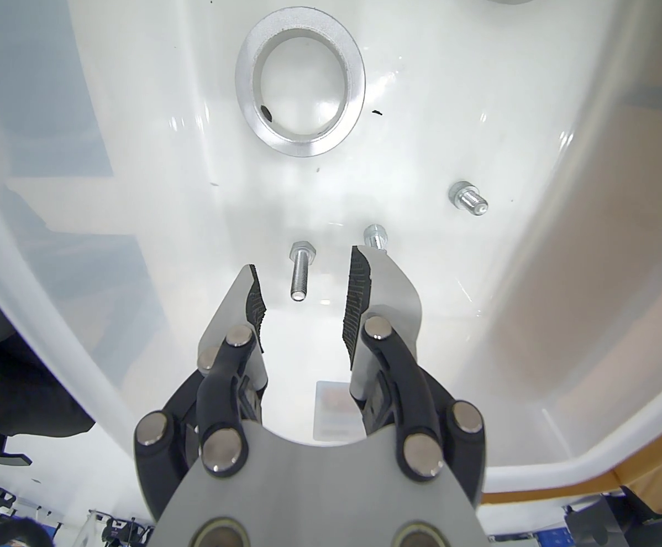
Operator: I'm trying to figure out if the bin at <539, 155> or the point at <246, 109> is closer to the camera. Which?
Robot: the point at <246, 109>
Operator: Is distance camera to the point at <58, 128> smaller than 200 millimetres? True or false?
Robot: true
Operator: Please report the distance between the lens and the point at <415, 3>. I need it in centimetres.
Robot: ~9.1 centimetres
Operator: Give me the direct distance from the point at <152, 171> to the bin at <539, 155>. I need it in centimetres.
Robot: ~19.0 centimetres
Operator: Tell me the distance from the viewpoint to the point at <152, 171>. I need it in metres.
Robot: ~0.128 metres
